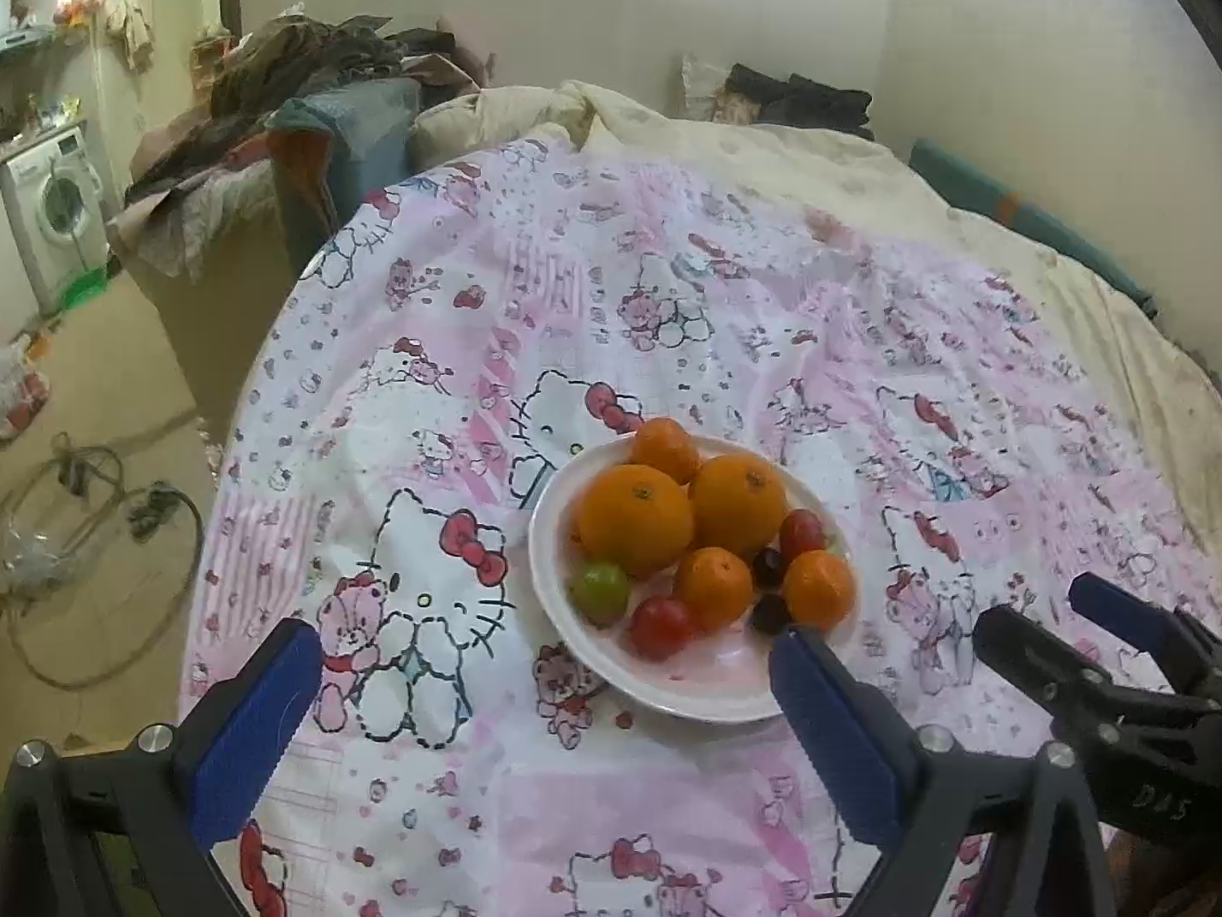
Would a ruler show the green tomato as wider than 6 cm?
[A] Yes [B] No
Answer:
[B] No
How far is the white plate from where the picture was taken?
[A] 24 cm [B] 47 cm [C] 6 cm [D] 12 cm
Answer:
[A] 24 cm
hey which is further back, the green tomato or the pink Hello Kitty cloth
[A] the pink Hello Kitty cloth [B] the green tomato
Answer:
[B] the green tomato
